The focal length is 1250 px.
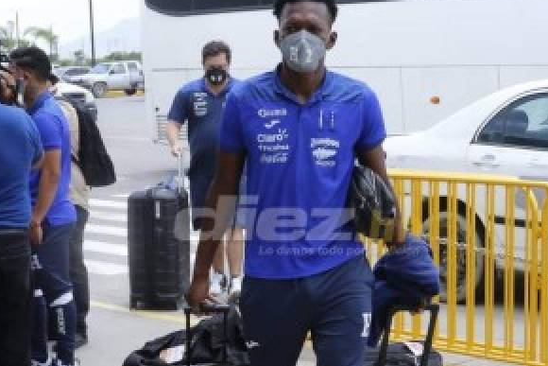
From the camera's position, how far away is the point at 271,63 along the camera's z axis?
1855 centimetres

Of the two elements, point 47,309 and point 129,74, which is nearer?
point 47,309

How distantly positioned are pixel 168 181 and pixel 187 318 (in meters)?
4.44

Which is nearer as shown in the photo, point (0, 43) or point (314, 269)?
point (314, 269)

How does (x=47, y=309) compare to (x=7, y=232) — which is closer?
(x=7, y=232)

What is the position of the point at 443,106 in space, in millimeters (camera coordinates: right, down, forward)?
(2172, -978, 16043)

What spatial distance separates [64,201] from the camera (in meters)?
6.82

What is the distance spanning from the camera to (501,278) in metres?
9.36

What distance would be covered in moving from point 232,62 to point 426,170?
10.2 m

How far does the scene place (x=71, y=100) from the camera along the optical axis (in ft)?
26.2

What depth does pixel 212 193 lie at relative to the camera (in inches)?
172

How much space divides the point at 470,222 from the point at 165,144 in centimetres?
1688

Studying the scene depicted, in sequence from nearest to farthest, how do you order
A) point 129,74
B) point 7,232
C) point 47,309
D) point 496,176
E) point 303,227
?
point 303,227 → point 7,232 → point 47,309 → point 496,176 → point 129,74

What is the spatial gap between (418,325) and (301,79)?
3598 mm

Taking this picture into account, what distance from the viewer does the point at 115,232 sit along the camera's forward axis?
14.1 meters

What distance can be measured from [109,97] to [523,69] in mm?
42176

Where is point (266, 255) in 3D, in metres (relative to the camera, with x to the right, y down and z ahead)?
(-0.02, 0.25, 4.20)

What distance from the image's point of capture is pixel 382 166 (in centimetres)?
434

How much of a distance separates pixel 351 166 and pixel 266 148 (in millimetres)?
306

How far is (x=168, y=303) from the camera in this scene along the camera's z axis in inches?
350

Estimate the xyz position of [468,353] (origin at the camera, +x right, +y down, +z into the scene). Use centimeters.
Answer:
(113, 99, 719)

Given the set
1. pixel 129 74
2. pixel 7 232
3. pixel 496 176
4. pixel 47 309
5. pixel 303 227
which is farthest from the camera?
pixel 129 74

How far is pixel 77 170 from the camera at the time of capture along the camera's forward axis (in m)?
7.59
